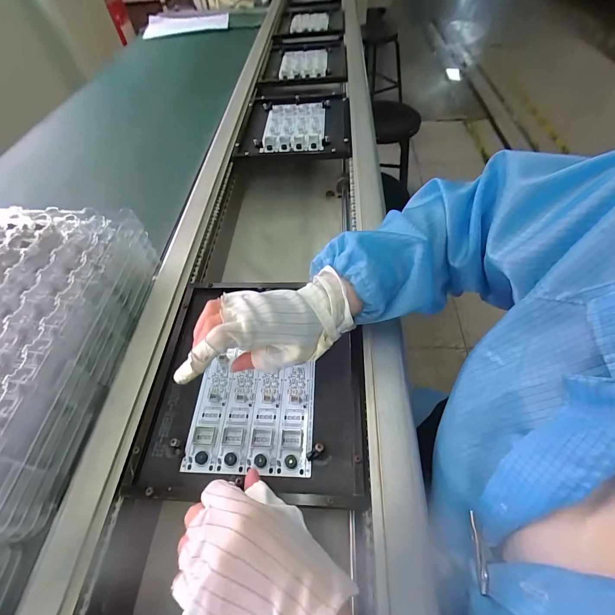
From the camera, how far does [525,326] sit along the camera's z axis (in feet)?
0.836

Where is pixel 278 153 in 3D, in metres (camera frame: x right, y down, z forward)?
(-0.058, -0.304, 0.647)

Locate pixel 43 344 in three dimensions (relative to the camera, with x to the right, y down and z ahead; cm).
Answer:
(-25.6, 3.6, 31.7)

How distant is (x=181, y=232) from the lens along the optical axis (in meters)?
0.480

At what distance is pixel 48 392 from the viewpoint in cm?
29.6

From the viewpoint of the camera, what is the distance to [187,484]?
31.8 centimetres

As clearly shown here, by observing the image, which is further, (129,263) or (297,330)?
(129,263)

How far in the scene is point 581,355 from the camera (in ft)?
0.710

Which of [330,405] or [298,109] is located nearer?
[330,405]

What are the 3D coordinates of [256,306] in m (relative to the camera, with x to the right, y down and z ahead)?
(-0.046, -0.001, 0.298)

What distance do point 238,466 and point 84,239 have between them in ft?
1.042

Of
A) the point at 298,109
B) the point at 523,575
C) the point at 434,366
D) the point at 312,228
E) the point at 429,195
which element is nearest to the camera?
the point at 523,575

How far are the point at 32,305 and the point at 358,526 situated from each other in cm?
39.5

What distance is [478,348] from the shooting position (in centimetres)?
29.4

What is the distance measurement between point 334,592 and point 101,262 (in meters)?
0.386

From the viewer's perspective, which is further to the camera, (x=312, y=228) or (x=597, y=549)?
(x=312, y=228)

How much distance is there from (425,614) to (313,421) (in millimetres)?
175

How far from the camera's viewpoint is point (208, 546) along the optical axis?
21.8 centimetres

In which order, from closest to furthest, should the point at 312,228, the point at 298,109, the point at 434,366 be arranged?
the point at 312,228 → the point at 298,109 → the point at 434,366

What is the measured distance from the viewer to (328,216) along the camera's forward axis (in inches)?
28.07

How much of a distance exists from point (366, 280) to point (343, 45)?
1.091 m

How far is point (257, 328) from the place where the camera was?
0.281 m

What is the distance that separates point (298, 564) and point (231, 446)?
0.141 m
